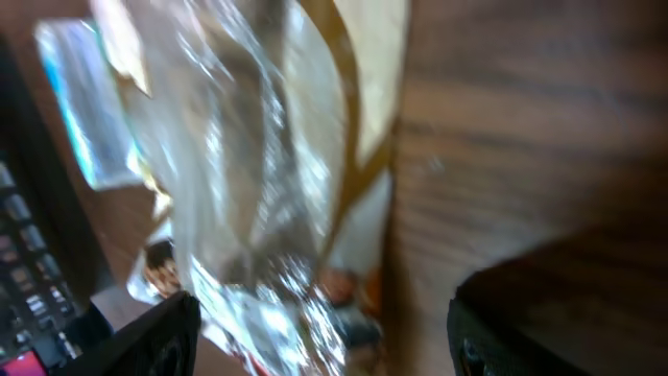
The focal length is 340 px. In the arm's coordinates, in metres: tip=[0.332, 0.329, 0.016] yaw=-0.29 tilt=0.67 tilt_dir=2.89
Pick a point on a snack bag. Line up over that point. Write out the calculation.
Snack bag: at (261, 97)
Where the gripper would land: (330, 310)
Offset right in the image ≈ -0.023 m
Offset up in the image ≈ 0.056 m
Image right, in the arm's axes = (cos(yaw), sin(yaw)) = (cos(-0.29), sin(-0.29)) = (0.958, -0.286)
Image up, in the arm's axes = (-sin(yaw), cos(yaw)) = (0.286, 0.958)
Move = offset right · image right + offset up · image up = -0.023 · (0.958, -0.286) + 0.056 · (0.286, 0.958) = (-0.006, 0.060) m
Goal = tip + move = (0.332, 0.329) + (-0.006, 0.060) = (0.326, 0.389) m
Length of the move = √((-0.006)² + 0.060²) = 0.060 m
Lined up before the move (within 0.02 m)? 0.060 ≥ 0.02, so no
